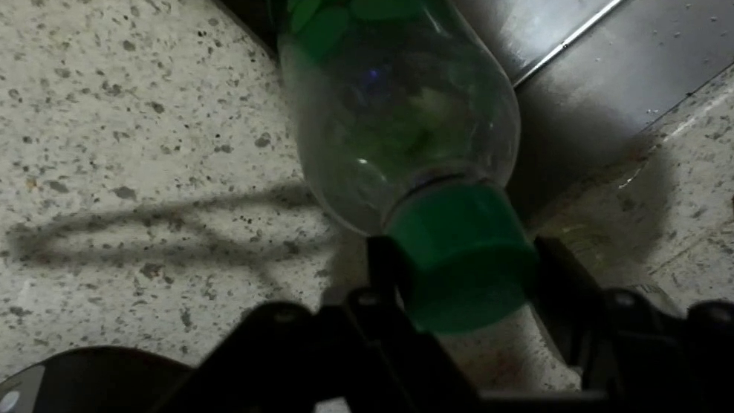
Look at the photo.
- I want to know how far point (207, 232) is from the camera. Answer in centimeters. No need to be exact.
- 32 centimeters
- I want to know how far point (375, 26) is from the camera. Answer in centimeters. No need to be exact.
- 19 centimeters
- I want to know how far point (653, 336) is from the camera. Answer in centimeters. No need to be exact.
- 11 centimeters
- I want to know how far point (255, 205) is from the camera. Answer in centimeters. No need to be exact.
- 32 centimeters
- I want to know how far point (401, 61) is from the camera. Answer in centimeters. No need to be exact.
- 18 centimeters
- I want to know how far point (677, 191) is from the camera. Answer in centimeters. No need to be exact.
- 40 centimeters
